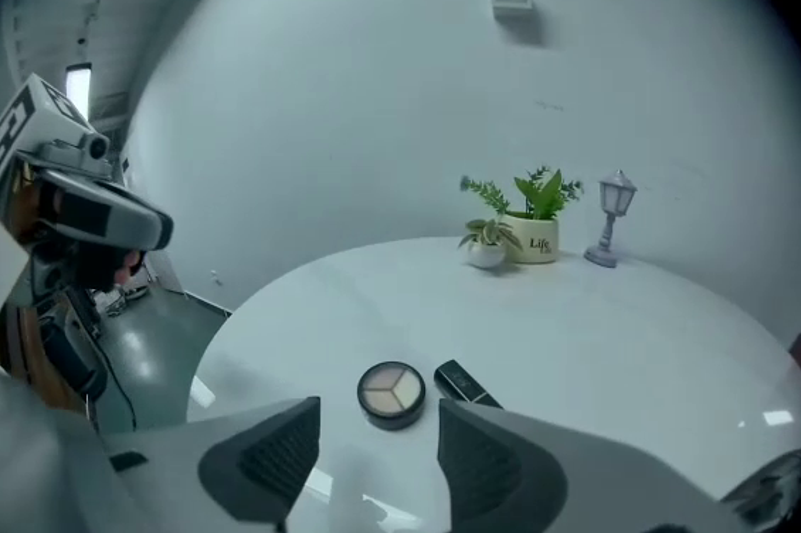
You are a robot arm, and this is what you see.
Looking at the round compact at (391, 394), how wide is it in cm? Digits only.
5
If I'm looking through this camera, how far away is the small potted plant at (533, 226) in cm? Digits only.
31
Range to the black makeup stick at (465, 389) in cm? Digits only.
13
